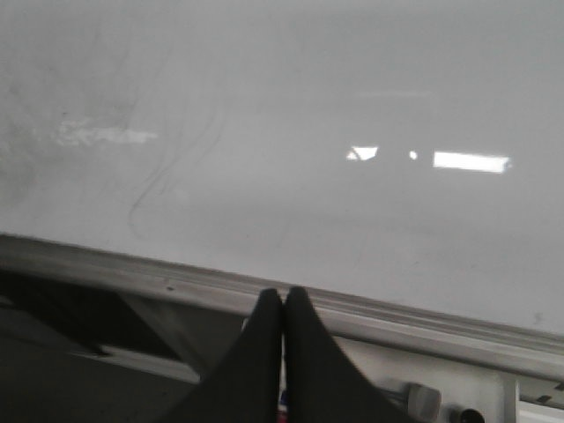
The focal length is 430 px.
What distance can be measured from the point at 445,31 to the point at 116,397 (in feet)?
3.624

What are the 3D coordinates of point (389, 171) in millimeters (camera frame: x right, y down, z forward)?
(45, -13, 185)

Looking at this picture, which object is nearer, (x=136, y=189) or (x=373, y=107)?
(x=373, y=107)

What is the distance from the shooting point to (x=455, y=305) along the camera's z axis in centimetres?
18.8

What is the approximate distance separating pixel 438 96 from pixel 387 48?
2.9cm

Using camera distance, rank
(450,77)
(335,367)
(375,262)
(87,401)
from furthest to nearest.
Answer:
(87,401), (375,262), (450,77), (335,367)

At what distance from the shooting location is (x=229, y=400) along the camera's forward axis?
0.214ft

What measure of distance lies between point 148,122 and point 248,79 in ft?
0.177

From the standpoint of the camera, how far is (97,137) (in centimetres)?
21.6

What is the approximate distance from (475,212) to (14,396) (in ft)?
4.043

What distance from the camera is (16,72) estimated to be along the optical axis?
220 millimetres

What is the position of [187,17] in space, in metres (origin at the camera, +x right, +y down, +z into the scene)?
(-0.044, -0.083, 0.194)

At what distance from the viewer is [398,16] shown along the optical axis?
17.3 cm

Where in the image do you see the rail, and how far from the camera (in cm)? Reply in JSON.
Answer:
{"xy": [133, 269], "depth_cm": 22.1}

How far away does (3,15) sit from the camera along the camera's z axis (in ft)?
0.707

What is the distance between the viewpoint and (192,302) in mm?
215

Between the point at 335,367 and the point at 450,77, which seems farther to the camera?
the point at 450,77

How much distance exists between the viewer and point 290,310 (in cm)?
9.7
